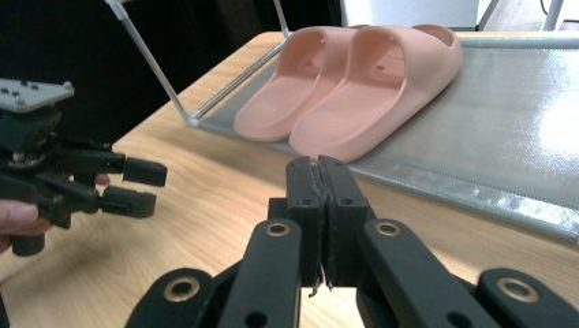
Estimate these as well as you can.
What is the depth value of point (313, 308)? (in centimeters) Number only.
21.6

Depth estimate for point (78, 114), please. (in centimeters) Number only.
107.8

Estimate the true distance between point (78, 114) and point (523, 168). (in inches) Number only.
50.7

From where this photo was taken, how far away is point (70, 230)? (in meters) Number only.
0.362

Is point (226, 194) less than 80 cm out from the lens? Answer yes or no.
Yes.

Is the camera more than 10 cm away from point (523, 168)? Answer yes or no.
Yes.

